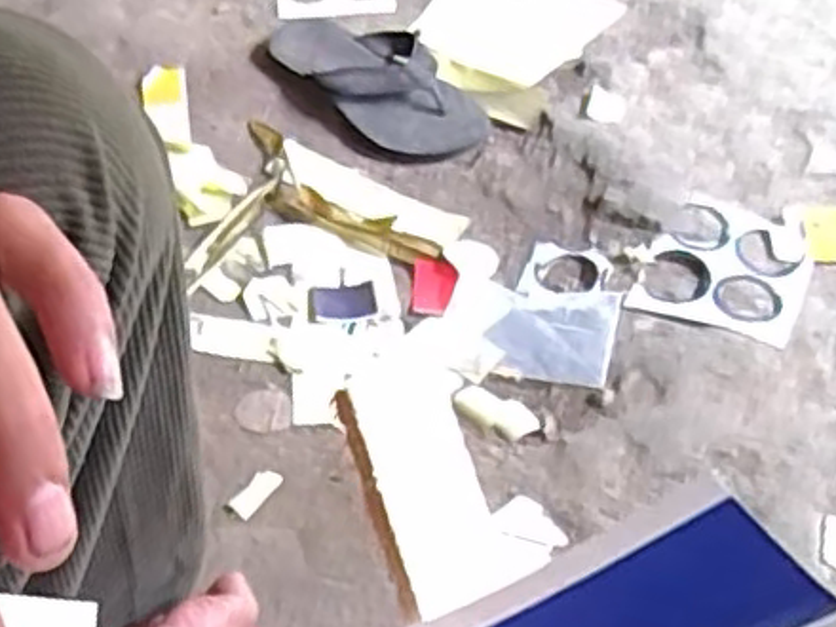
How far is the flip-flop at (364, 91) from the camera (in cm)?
111.5
